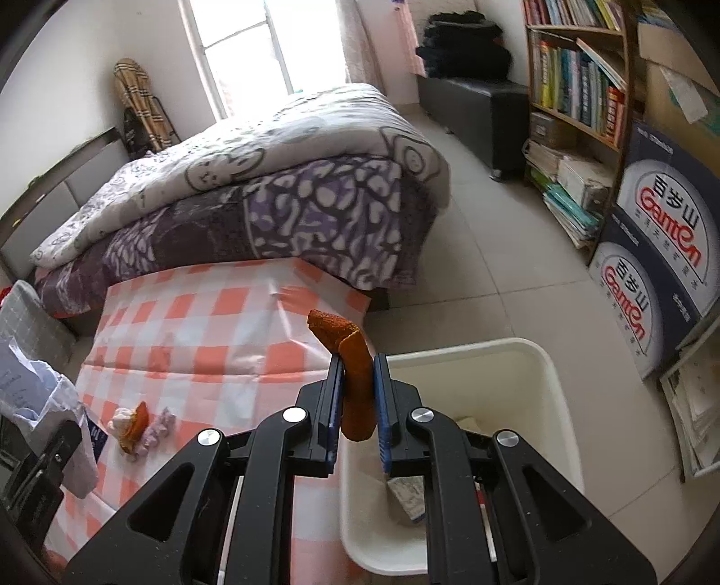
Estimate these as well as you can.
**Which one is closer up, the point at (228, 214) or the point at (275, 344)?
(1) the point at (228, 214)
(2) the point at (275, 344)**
(2)

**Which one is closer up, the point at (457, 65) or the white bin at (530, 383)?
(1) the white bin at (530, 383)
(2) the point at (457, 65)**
(1)

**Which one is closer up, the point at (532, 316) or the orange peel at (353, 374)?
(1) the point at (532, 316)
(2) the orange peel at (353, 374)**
(2)

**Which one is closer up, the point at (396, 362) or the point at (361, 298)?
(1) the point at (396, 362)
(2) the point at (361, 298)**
(1)

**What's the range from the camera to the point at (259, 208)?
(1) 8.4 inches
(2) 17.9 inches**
(2)

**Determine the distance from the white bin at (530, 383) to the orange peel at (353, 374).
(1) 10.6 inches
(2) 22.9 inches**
(1)

